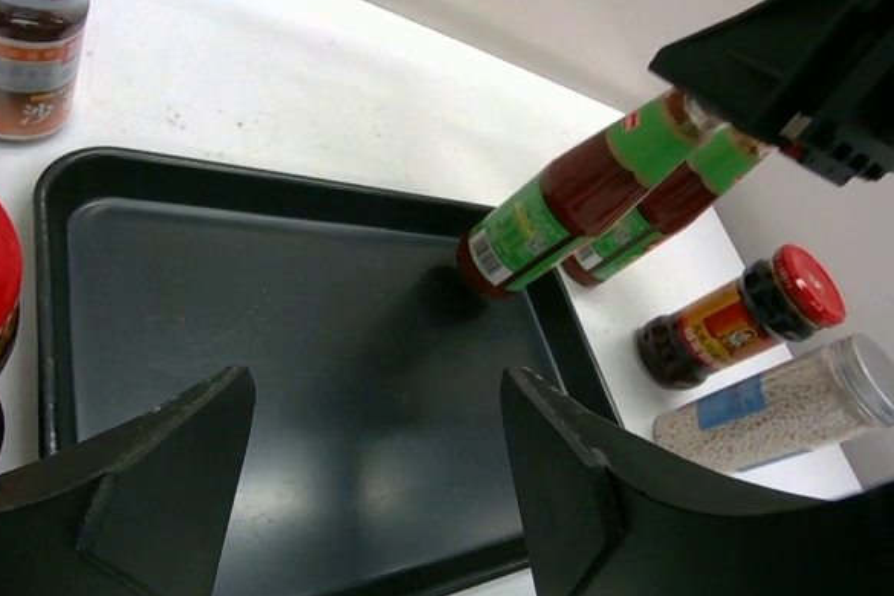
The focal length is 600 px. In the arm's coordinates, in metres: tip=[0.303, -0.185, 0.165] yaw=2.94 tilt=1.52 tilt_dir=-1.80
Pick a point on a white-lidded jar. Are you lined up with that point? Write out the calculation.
White-lidded jar: at (830, 396)
Where the gripper would land if lowered vertically: (195, 531)
Error right in the picture ~ 0.331 m
Error up in the picture ~ 0.096 m
Picture right, in the arm's axes = (cos(yaw), sin(yaw)) = (cos(2.94), sin(2.94)) = (-0.980, 0.200)
Picture up, in the arm's axes = (-sin(yaw), cos(yaw)) = (-0.200, -0.980)
Move = error right * picture right + error up * picture up = 0.331 * (-0.980, 0.200) + 0.096 * (-0.200, -0.980) = (-0.344, -0.028) m
Target = tip + move = (0.303, -0.185) + (-0.344, -0.028) = (-0.041, -0.213) m
Length of the move = sqrt((-0.344)**2 + (-0.028)**2) = 0.345 m
Lined up (within 0.02 m)? 0.345 >= 0.02, so no
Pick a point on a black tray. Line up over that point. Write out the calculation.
Black tray: at (185, 268)
Where the gripper would land if lowered vertically: (195, 531)
Error right in the picture ~ -0.031 m
Error up in the picture ~ 0.128 m
Picture right, in the arm's axes = (cos(yaw), sin(yaw)) = (cos(2.94), sin(2.94)) = (-0.980, 0.200)
Picture up, in the arm's axes = (-sin(yaw), cos(yaw)) = (-0.200, -0.980)
Move = error right * picture right + error up * picture up = -0.031 * (-0.980, 0.200) + 0.128 * (-0.200, -0.980) = (0.005, -0.132) m
Target = tip + move = (0.303, -0.185) + (0.005, -0.132) = (0.308, -0.317) m
Length of the move = sqrt(0.005**2 + (-0.132)**2) = 0.132 m
Lined up before the move (within 0.02 m)? 0.132 >= 0.02, so no
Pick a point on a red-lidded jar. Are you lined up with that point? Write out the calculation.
Red-lidded jar: at (783, 298)
Where the gripper would land if lowered vertically: (195, 531)
Error right in the picture ~ 0.334 m
Error up in the picture ~ 0.173 m
Picture right, in the arm's axes = (cos(yaw), sin(yaw)) = (cos(2.94), sin(2.94)) = (-0.980, 0.200)
Picture up, in the arm's axes = (-sin(yaw), cos(yaw)) = (-0.200, -0.980)
Move = error right * picture right + error up * picture up = 0.334 * (-0.980, 0.200) + 0.173 * (-0.200, -0.980) = (-0.362, -0.103) m
Target = tip + move = (0.303, -0.185) + (-0.362, -0.103) = (-0.059, -0.288) m
Length of the move = sqrt((-0.362)**2 + (-0.103)**2) = 0.376 m
Lined up (within 0.02 m)? 0.376 >= 0.02, so no
